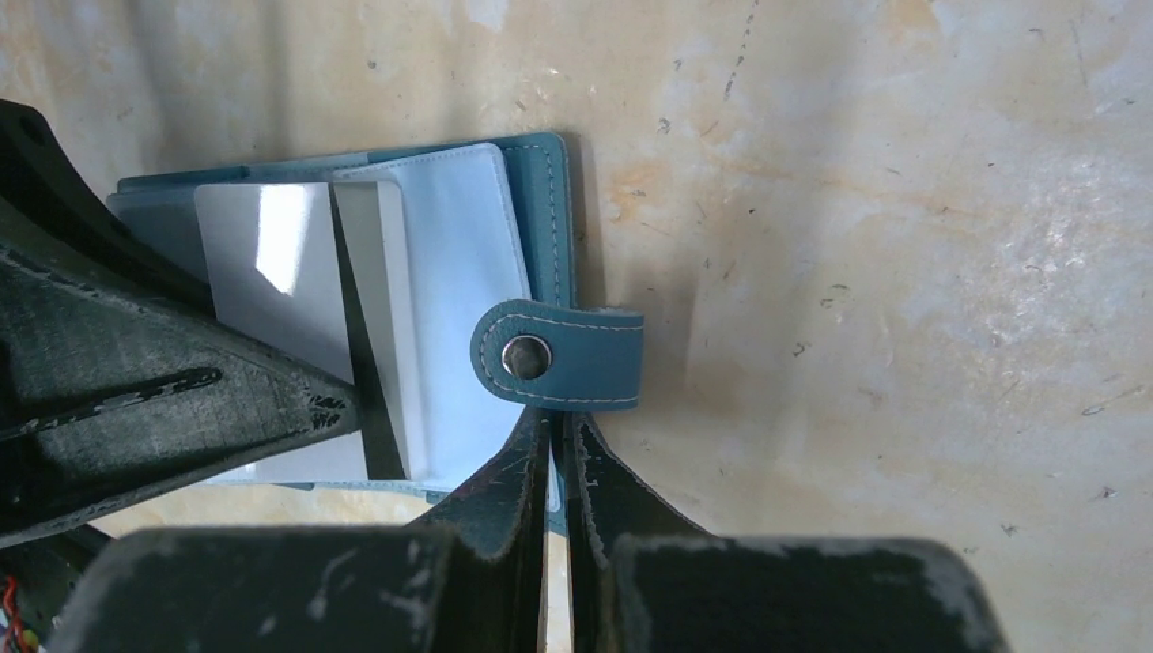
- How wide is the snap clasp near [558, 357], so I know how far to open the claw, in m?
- 0.021 m
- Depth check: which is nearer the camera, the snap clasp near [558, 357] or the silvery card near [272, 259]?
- the snap clasp
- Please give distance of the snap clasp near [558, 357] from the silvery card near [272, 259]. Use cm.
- 9.4 cm
